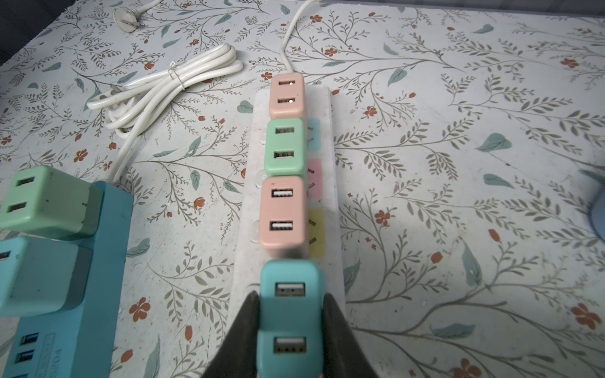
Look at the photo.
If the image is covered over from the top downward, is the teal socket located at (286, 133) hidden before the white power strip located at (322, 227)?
yes
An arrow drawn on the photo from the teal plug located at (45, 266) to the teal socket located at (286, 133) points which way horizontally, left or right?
right
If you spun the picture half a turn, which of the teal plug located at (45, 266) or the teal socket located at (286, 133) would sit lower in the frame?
the teal socket
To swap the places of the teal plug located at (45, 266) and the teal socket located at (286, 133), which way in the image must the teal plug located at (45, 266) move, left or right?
right
